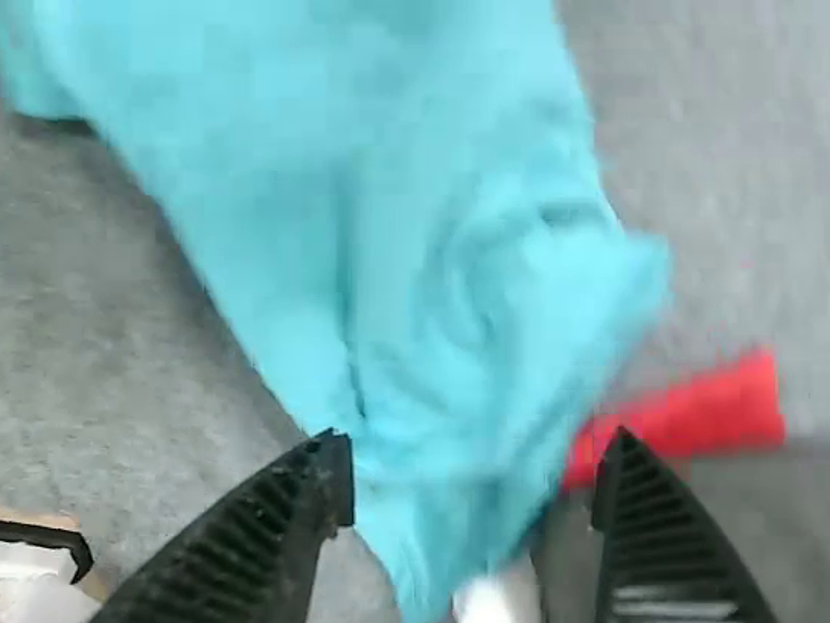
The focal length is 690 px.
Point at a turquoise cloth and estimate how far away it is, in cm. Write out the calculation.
Location: (399, 259)
Edge pixels: (215, 304), (561, 40)
Span in pixels = √((561 − 215)² + (304 − 40)²) = 435 px
Physical span ≈ 15.1 cm
Depth = focal length × physical span / span in pixels = 690 × 15.1 / 435 = 24.0 cm
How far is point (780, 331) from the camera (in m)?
0.282
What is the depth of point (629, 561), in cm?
9.4
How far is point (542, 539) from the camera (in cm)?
28.5
